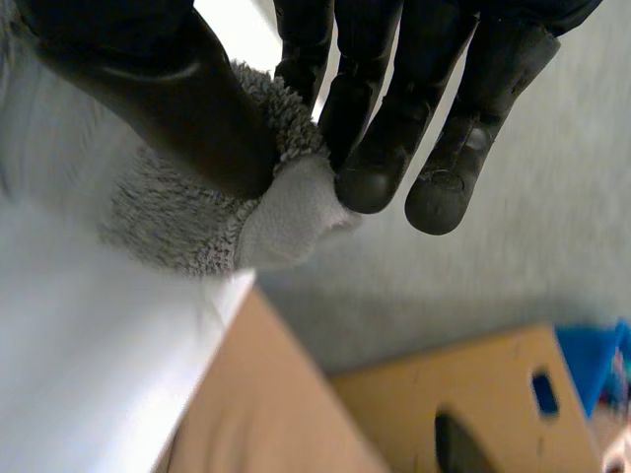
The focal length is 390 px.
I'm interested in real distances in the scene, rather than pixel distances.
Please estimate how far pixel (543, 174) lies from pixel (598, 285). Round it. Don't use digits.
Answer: thirty-six centimetres
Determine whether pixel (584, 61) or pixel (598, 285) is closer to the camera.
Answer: pixel (584, 61)
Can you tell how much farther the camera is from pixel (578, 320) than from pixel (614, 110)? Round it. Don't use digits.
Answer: nineteen centimetres
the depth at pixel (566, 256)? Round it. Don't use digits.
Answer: one hundred four centimetres
